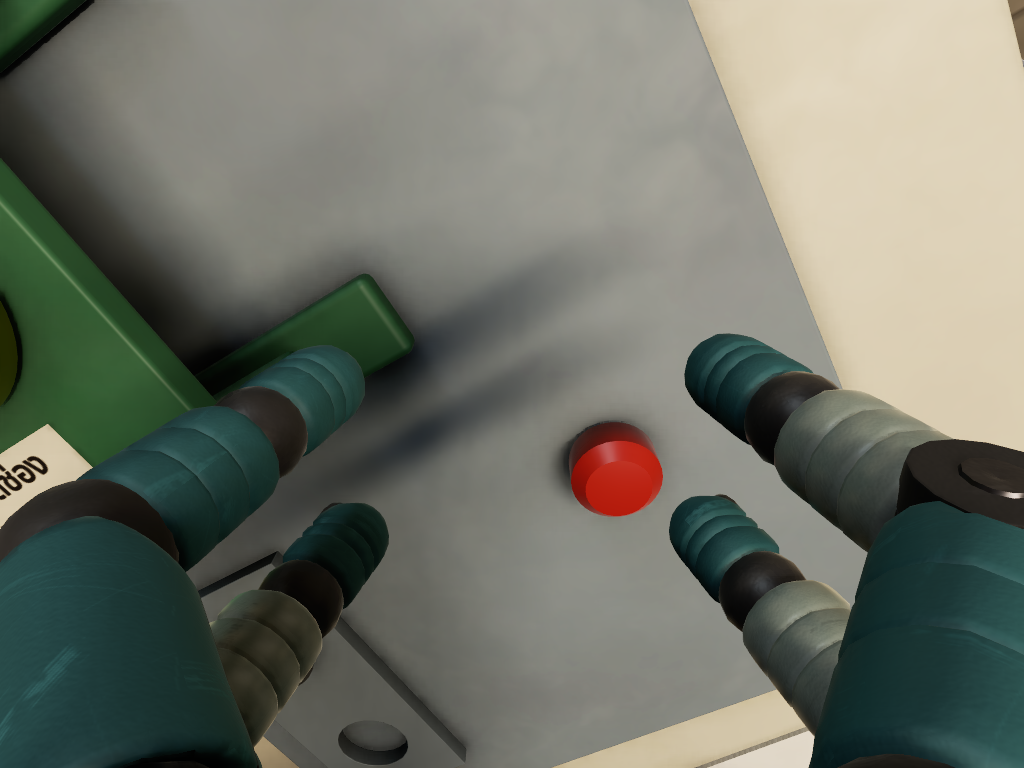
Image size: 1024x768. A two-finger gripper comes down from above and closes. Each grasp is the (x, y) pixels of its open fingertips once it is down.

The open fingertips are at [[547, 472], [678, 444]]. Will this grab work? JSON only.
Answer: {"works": true}

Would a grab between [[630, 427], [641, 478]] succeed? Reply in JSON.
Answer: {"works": false, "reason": "too_narrow"}

